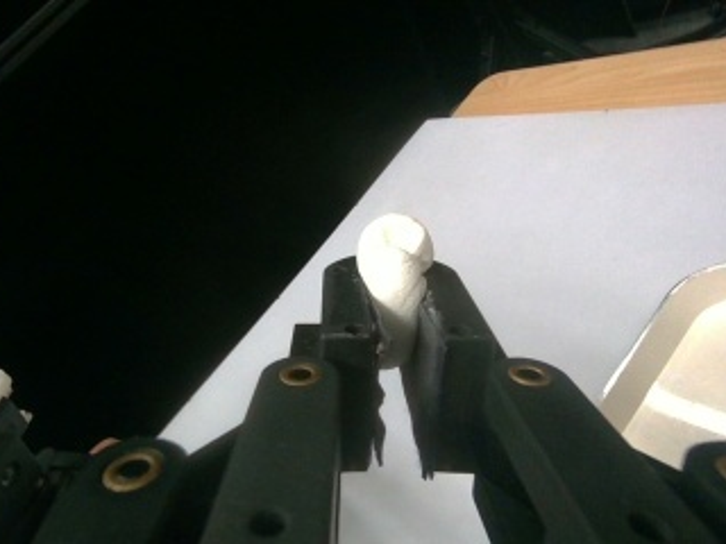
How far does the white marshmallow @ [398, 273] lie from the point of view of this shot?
9.1 cm
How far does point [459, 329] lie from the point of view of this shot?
8.0 cm
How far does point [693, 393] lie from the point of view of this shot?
22.0 cm
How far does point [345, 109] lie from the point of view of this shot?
104.6 cm
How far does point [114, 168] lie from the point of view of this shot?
86.2 cm
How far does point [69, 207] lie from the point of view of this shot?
84.1 cm
